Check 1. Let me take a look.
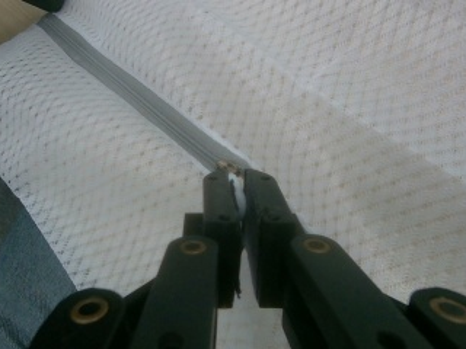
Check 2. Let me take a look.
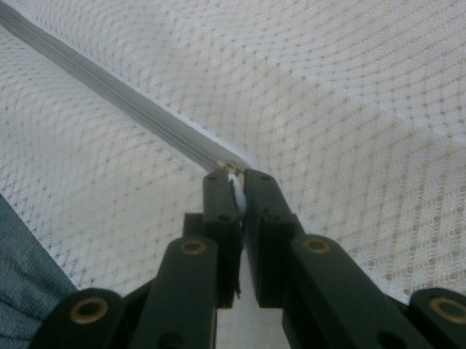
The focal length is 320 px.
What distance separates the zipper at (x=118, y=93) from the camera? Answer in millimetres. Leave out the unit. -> 190
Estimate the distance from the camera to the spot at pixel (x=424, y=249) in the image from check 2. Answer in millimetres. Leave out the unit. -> 122
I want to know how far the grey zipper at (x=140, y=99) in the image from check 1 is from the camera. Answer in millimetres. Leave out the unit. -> 183
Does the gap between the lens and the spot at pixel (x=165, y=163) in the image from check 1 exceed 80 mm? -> yes
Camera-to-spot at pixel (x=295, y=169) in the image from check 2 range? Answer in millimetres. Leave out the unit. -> 157
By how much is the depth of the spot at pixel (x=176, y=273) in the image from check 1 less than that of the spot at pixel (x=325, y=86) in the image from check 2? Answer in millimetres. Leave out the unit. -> 101
